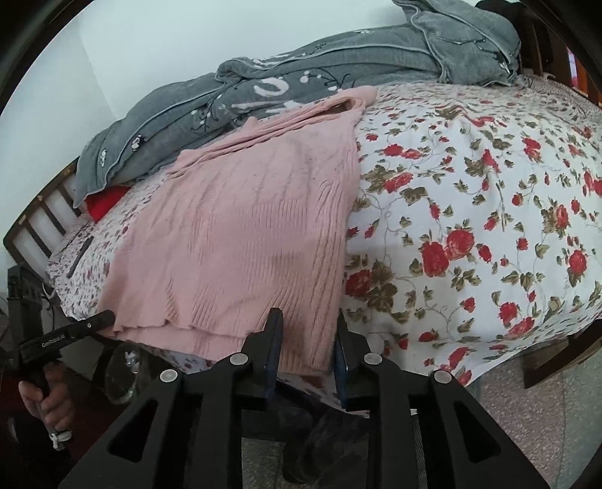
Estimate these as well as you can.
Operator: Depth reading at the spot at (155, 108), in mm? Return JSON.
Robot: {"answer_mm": 543}
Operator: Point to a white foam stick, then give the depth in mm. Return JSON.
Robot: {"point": null, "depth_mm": null}
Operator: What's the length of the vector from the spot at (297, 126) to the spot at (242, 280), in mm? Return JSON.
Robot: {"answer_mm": 229}
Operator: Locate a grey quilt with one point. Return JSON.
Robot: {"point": [263, 90]}
